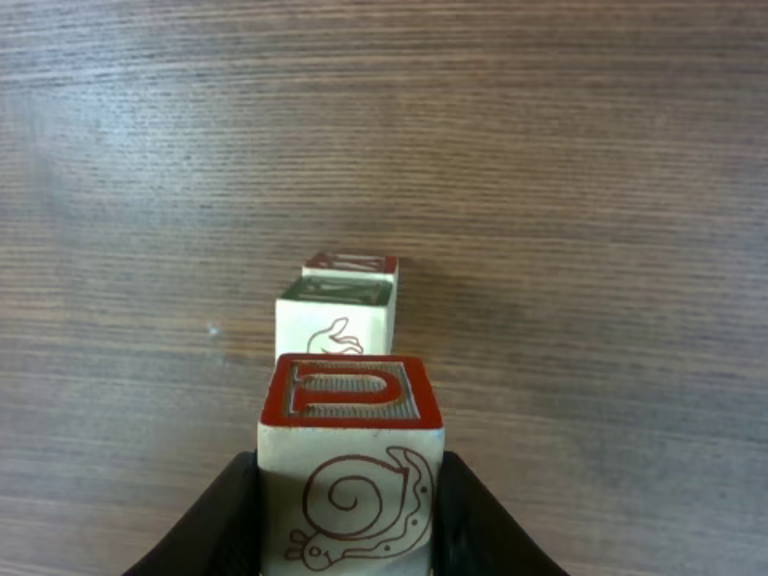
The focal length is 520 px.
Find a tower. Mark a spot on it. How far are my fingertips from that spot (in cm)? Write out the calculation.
Where the fingertips would meet: pixel (347, 477), depth ≈ 9.5 cm
Tower: pixel (336, 314), depth ≈ 13.4 cm
Ahead = object depth - fingertip depth = 13.4 - 9.5 = 3.9 cm
Right of the fingertips ≈ -0.3 cm
Down from the fingertips ≈ -2.8 cm
Straight-line distance = √(ahead² + right² + down²) = √(3.9² + (-0.3)² + (-2.8)²) = 4.8 cm
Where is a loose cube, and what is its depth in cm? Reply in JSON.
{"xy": [352, 440], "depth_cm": 8.1}
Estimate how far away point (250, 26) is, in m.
0.179
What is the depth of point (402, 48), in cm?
17.5
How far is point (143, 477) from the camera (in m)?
0.231
